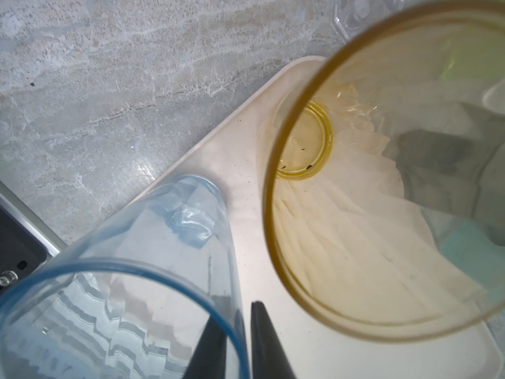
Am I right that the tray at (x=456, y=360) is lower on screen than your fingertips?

Yes

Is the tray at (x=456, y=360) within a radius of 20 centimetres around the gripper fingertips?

No

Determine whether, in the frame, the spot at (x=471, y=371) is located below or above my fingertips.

Below

